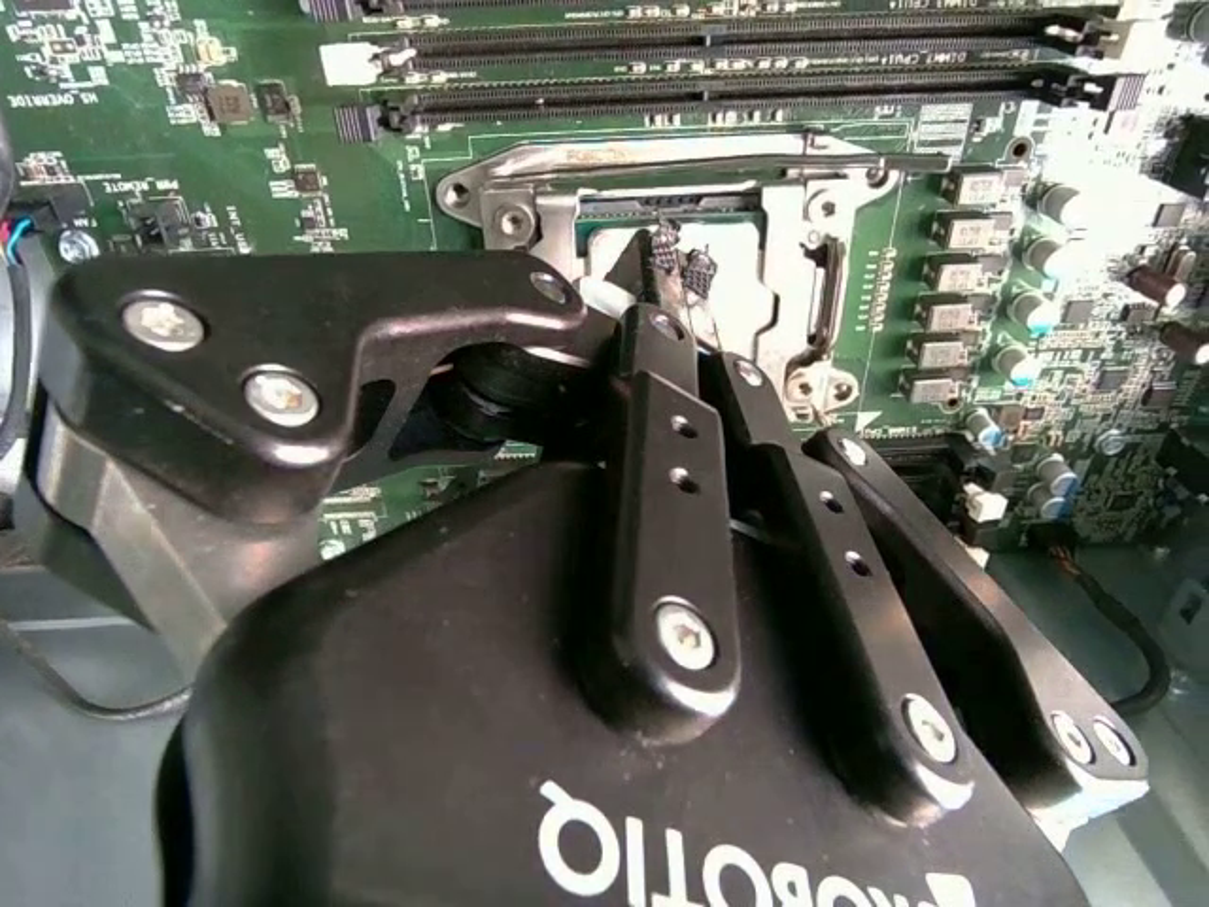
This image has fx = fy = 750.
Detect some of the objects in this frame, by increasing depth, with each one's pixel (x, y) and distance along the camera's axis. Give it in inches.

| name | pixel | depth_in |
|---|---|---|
| black memory slot | [399, 112] | 5.6 |
| black memory slot | [896, 51] | 5.9 |
| green circuit board | [167, 127] | 6.0 |

